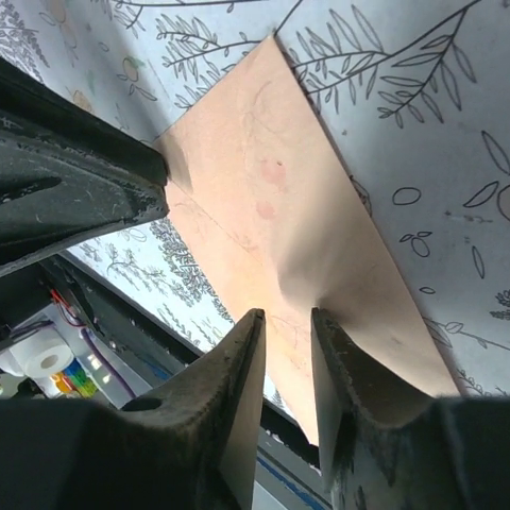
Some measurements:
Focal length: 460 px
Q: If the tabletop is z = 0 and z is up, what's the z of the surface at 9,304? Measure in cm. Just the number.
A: 5.4
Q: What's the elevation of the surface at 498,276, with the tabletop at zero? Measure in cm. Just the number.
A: 0.0
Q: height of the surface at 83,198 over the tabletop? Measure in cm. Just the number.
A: 3.6
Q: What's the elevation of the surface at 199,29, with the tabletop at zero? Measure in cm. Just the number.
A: 0.0
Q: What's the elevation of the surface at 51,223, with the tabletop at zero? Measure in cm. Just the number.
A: 4.7
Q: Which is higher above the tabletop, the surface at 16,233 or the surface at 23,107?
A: surface at 16,233
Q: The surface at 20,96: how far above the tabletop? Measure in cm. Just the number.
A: 3.3
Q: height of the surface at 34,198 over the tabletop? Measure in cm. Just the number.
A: 4.8
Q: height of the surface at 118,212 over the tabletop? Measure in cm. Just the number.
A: 2.9
